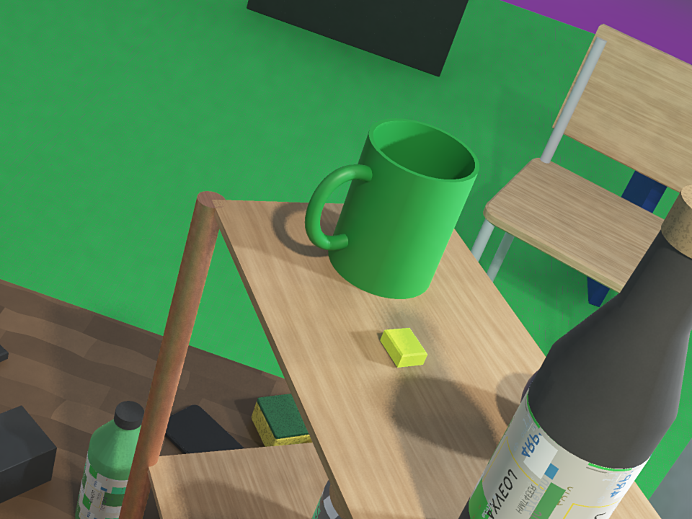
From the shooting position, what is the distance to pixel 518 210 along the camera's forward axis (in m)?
2.384

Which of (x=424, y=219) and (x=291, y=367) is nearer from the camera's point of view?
(x=291, y=367)

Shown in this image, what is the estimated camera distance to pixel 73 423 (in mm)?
1234

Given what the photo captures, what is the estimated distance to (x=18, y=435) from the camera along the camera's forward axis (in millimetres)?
1121

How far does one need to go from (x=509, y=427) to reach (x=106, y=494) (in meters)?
0.718

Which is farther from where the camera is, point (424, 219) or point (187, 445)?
point (187, 445)

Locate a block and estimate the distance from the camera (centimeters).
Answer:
(403, 347), 61.5 centimeters

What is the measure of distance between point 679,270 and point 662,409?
2.50 inches

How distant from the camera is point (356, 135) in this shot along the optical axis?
346.3 centimetres

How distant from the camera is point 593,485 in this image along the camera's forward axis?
425 millimetres

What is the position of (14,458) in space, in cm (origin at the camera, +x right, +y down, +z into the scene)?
(-36.7, 22.0, 109.4)

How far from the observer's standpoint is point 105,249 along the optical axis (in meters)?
2.554

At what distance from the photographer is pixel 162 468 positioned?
2.802 feet

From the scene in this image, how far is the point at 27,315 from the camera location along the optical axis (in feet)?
4.472

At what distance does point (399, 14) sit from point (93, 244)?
1920 mm

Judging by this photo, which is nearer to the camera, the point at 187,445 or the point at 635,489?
the point at 635,489

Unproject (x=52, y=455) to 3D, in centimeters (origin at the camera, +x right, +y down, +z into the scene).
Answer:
(-33.4, 22.4, 112.8)

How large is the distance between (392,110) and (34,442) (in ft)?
9.031
